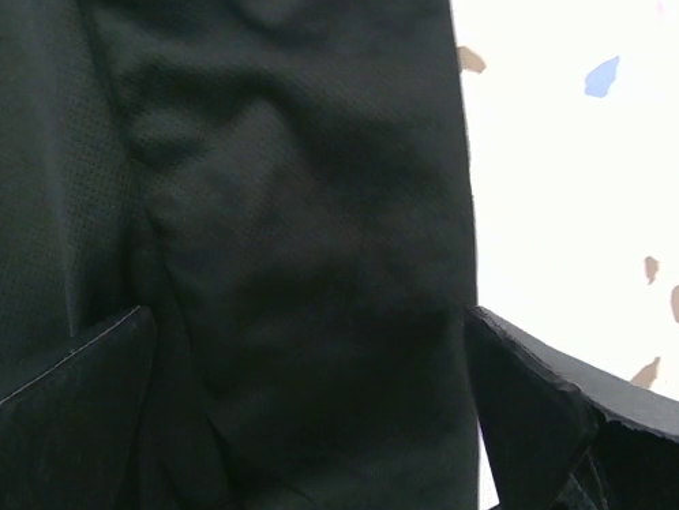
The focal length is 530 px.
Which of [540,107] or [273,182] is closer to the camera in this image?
[273,182]

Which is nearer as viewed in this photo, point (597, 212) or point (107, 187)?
point (107, 187)

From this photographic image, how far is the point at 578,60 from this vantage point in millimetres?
167

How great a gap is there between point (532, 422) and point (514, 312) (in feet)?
0.261

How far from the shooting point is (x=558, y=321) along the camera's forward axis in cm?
18.1

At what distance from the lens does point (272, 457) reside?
0.162 metres

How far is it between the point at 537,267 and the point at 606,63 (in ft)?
0.229

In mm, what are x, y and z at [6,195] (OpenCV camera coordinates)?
(-86, -15, 135)

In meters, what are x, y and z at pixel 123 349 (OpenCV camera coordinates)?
(-0.052, 0.023, 0.128)

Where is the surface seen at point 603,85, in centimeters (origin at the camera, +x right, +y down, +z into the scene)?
(8.6, -5.5, 17.0)

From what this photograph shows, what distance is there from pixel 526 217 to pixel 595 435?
10.4 centimetres

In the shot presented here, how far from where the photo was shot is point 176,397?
0.507 feet

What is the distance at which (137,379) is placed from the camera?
0.136 metres

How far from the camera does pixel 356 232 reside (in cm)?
15.5

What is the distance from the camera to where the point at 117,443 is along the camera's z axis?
125 millimetres

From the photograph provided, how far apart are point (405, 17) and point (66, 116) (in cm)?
9.6

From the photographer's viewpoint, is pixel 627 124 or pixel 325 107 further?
pixel 627 124

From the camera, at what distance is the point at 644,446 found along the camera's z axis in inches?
2.60

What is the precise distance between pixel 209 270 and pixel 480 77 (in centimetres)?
9.9

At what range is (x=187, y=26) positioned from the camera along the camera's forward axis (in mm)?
136

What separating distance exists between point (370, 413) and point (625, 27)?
14.8 cm
